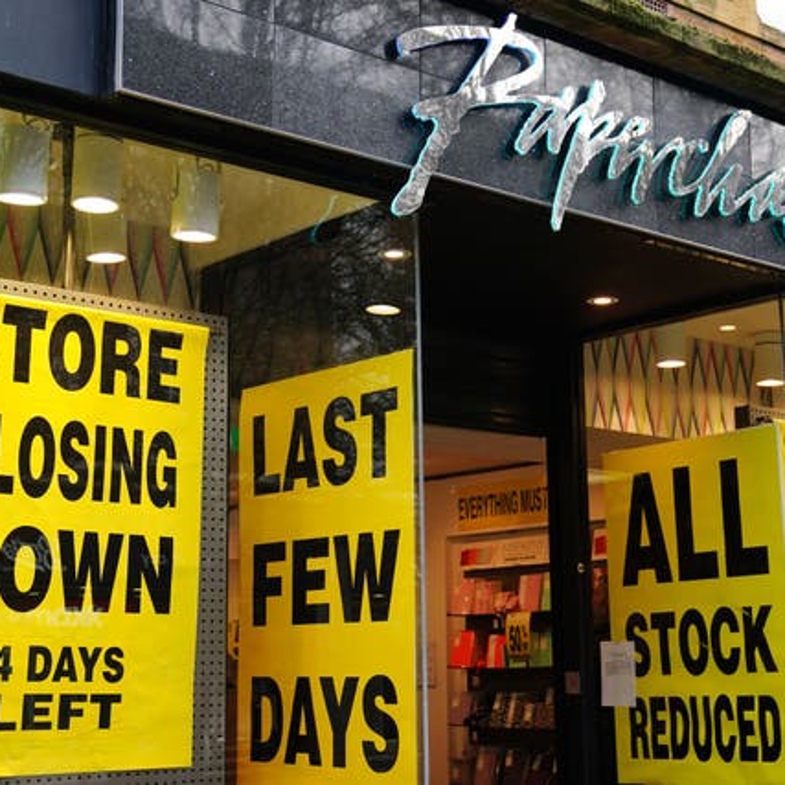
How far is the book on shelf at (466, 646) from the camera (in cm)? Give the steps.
Edge pixels: (464, 628), (464, 668)
Actual size ≈ 31.0 cm
Size in pixels = 668 - 628 = 40 px
Focal length ≈ 1530 px
Depth = focal length · actual size / size in pixels = 1530 · 31.0 / 40 = 1185.8 cm
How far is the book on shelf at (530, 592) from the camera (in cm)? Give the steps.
Edge pixels: (533, 573), (533, 611)
Actual size ≈ 27.5 cm
Size in pixels = 611 - 573 = 38 px
Depth = focal length · actual size / size in pixels = 1530 · 27.5 / 38 = 1107.2 cm
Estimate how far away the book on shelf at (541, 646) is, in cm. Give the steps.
Edge pixels: (541, 631), (541, 667)
Actual size ≈ 25.7 cm
Size in pixels = 667 - 631 = 36 px
Depth = focal length · actual size / size in pixels = 1530 · 25.7 / 36 = 1092.2 cm
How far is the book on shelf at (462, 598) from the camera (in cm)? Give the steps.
Edge pixels: (465, 577), (459, 615)
Actual size ≈ 30.6 cm
Size in pixels = √((465 - 459)² + (615 - 577)²) = 38 px
Depth = focal length · actual size / size in pixels = 1530 · 30.6 / 38 = 1232.1 cm
